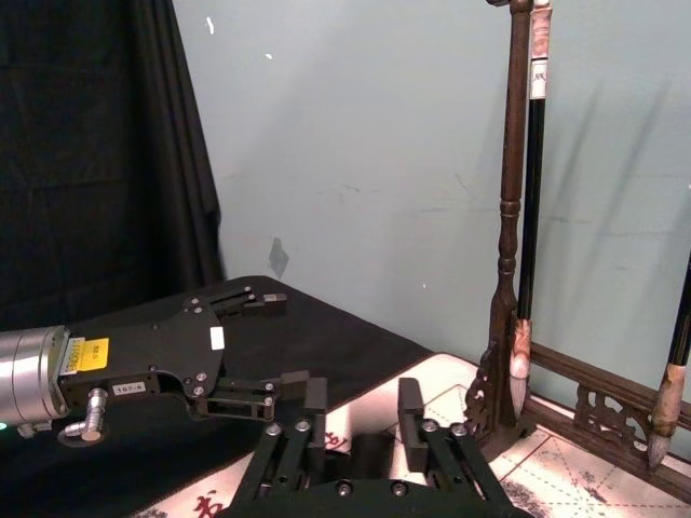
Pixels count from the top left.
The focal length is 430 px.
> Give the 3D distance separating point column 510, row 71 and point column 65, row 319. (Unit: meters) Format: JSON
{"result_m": 0.841}
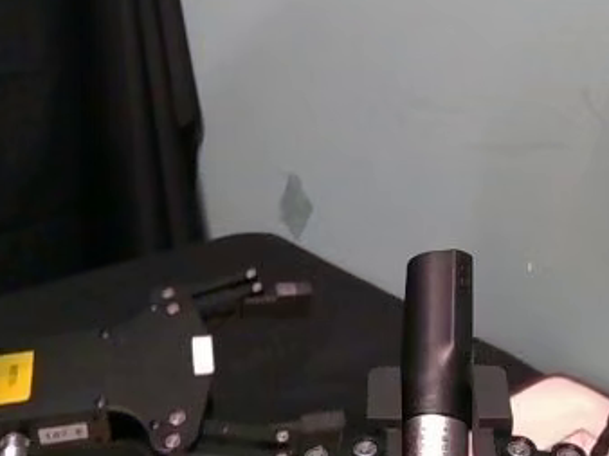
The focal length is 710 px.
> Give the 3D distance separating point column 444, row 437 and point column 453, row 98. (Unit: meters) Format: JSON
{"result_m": 0.411}
